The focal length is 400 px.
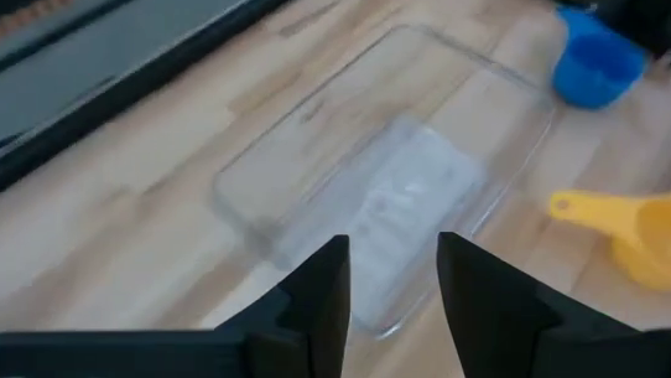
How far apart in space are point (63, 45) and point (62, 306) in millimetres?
1739

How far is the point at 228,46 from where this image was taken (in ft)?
1.56

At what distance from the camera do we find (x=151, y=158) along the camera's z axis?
40.2 cm

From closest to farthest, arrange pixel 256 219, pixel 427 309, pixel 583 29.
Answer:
pixel 427 309 < pixel 256 219 < pixel 583 29

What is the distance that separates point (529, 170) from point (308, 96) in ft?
0.80

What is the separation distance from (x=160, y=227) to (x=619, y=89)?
0.47 m

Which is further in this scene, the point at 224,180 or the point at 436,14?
the point at 436,14

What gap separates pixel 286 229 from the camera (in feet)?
1.20

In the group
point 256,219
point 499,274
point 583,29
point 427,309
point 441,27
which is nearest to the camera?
point 499,274

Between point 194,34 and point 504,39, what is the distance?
373 millimetres

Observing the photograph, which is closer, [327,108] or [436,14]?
[327,108]

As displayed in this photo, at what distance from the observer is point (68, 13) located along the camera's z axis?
1753mm

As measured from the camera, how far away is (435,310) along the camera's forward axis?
330 millimetres

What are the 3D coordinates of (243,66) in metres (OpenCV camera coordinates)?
(-0.104, -0.140, 0.460)

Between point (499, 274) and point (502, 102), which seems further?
point (502, 102)

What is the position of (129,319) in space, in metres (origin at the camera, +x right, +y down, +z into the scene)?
(-0.164, 0.104, 0.330)

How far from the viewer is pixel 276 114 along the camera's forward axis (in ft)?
1.40

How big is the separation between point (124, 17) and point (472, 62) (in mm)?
1766

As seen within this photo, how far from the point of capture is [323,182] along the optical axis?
0.39 meters

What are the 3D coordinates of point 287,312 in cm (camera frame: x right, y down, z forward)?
(-0.7, 1.9, 6.4)

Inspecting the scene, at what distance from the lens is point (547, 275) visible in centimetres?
34.2

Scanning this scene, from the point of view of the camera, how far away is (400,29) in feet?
1.61

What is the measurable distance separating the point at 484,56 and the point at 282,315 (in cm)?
48.3
